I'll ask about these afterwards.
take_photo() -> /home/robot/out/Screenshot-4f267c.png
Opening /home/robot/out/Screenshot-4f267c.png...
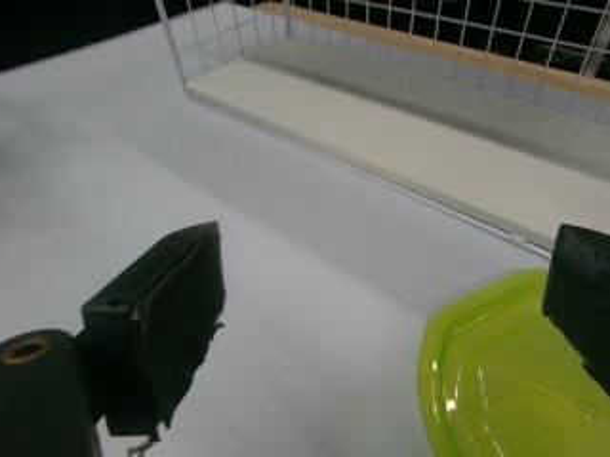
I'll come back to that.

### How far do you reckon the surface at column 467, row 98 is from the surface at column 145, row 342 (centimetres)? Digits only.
36.2

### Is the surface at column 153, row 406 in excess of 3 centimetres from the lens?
yes

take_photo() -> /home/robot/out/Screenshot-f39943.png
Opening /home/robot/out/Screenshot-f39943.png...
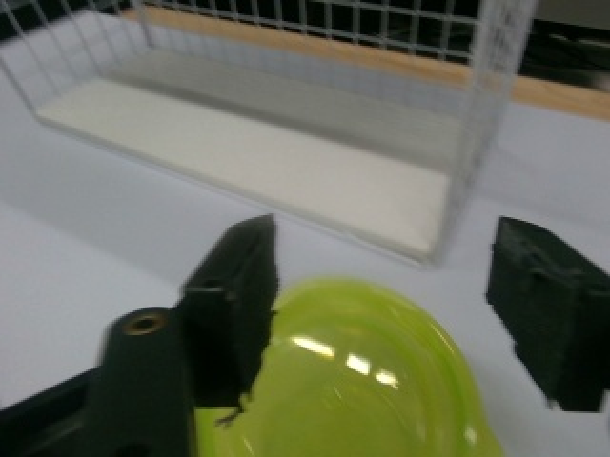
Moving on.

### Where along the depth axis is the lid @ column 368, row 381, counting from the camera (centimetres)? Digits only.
20.4

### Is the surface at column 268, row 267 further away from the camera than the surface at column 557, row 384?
yes

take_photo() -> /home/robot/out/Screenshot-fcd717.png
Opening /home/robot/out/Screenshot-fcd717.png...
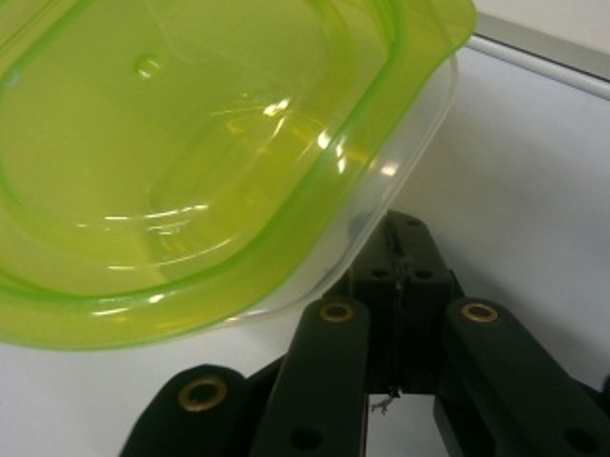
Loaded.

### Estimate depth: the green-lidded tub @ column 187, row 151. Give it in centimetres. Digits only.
13.7

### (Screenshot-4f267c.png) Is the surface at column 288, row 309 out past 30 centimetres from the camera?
no

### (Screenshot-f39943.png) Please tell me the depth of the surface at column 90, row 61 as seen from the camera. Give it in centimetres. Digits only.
51.5

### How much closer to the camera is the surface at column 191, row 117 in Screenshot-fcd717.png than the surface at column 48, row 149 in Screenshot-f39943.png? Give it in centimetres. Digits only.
24.5

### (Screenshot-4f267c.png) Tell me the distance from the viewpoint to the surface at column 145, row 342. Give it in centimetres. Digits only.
6.6

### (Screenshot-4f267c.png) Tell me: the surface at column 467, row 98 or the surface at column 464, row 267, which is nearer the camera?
surface at column 464, row 267

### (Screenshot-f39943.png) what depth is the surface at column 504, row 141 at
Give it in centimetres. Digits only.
34.2

